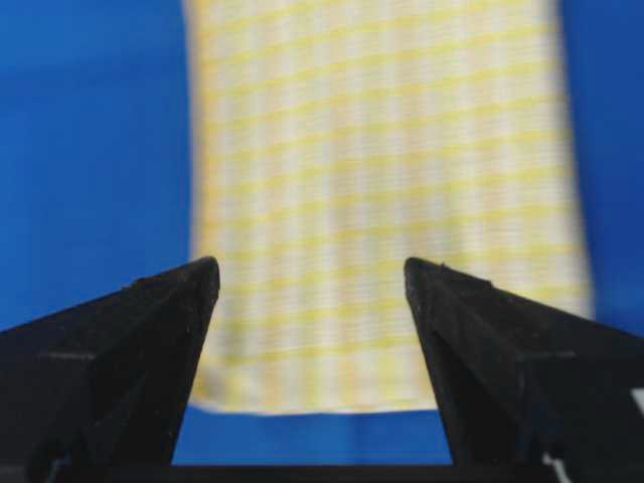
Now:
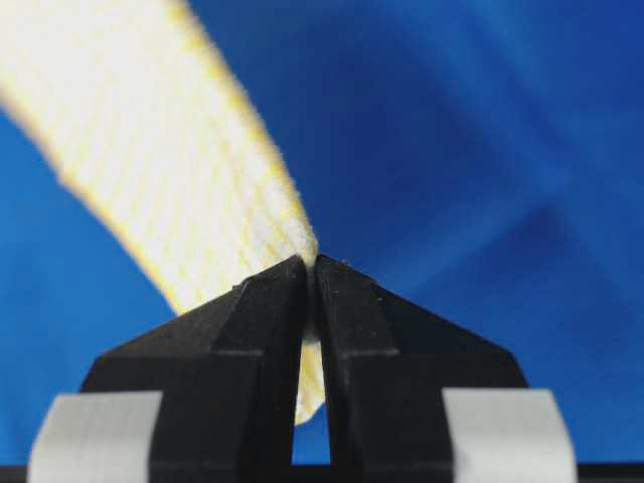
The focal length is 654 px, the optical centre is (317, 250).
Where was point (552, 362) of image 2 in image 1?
out of view
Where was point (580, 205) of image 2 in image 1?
out of view
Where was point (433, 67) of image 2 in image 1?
out of view
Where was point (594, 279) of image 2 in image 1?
out of view
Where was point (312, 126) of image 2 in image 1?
out of view
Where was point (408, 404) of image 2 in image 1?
on the gripper
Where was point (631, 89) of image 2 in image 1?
out of view
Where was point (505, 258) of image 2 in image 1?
out of view
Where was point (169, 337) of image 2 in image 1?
on the gripper
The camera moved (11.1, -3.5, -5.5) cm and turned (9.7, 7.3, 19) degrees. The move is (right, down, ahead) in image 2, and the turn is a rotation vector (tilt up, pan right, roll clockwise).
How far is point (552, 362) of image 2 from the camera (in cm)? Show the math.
Match in image 1: out of view, so can't triangulate
Depth by eye ≈ 26.4 cm
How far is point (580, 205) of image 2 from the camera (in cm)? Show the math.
Match in image 1: out of view, so can't triangulate
Depth by eye ≈ 28.2 cm
